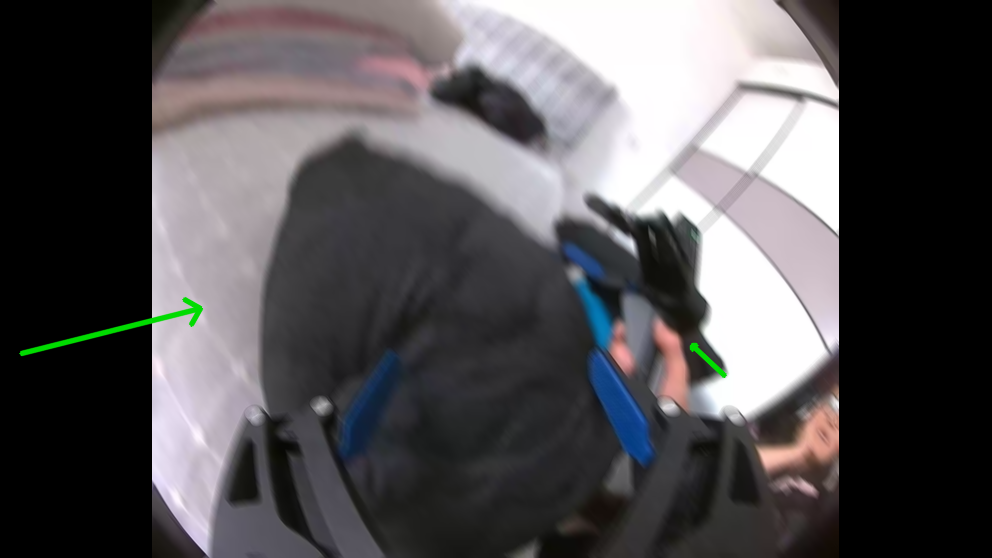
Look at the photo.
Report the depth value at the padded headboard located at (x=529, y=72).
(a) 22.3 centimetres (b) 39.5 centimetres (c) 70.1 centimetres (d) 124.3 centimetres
d
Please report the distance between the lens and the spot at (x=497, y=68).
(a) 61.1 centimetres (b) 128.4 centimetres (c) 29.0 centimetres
b
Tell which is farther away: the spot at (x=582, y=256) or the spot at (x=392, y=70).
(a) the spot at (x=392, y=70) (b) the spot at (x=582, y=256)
a
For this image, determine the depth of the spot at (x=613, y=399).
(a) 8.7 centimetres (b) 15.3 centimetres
a
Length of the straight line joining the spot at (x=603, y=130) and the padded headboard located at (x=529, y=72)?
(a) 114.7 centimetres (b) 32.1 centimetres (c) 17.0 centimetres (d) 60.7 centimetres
d
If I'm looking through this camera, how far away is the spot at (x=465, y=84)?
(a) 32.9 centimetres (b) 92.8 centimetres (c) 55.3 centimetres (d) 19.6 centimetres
b
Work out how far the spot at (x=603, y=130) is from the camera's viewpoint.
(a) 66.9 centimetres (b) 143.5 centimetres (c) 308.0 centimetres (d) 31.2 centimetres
b
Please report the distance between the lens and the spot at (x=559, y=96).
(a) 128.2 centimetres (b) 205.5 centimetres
a
